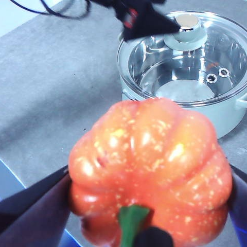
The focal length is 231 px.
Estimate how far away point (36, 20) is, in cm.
76.7
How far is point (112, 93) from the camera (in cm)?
55.1
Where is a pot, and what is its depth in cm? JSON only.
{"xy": [215, 115], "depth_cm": 35.9}
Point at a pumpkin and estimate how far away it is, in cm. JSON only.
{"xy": [151, 175], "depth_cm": 8.4}
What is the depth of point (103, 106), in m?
0.529
